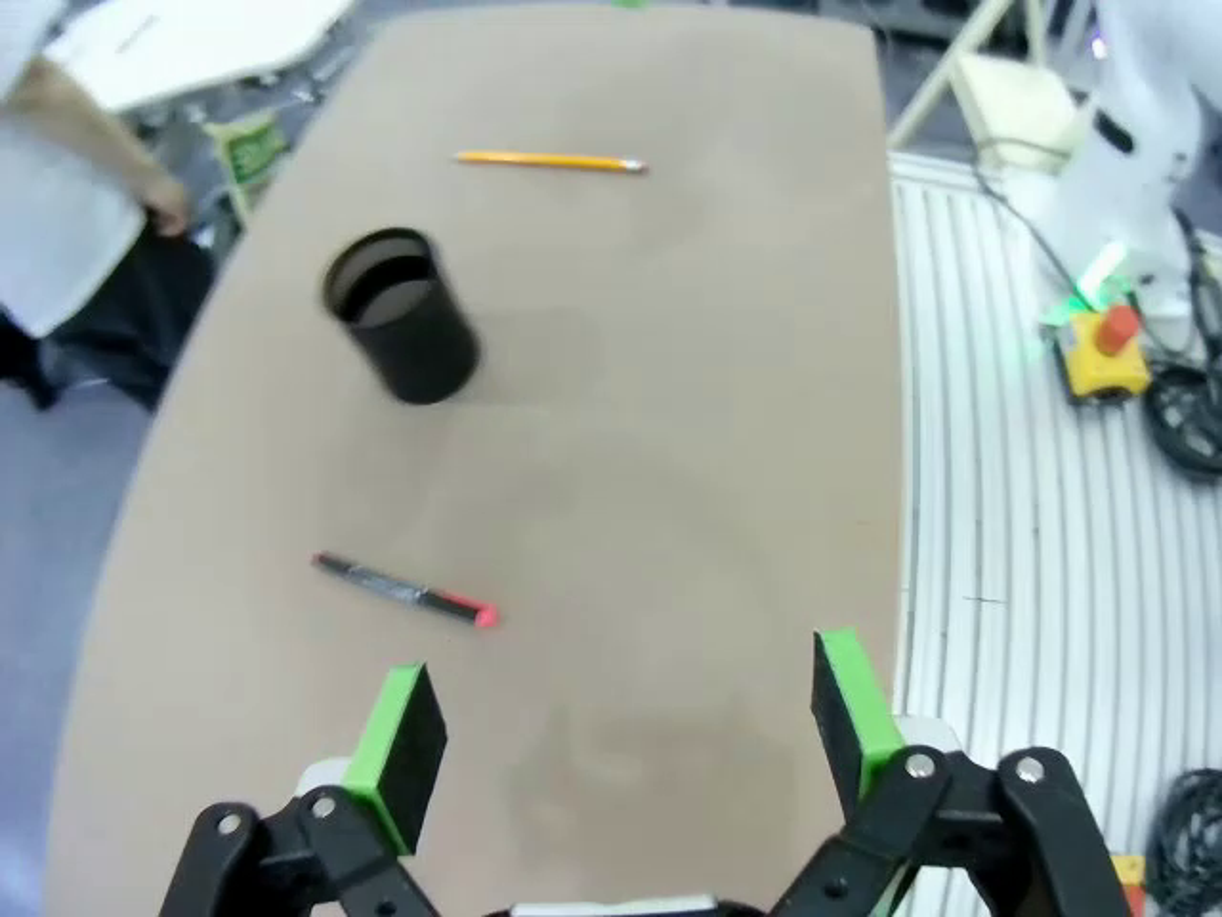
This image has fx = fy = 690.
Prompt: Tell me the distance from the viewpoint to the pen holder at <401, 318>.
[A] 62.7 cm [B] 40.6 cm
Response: B

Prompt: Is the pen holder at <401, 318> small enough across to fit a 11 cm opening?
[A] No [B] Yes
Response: B

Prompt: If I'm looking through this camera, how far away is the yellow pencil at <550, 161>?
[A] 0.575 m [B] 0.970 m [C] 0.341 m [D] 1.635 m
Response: A

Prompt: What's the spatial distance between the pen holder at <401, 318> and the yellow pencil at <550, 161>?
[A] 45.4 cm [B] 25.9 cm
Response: B

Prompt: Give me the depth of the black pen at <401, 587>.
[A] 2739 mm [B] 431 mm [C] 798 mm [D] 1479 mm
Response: B

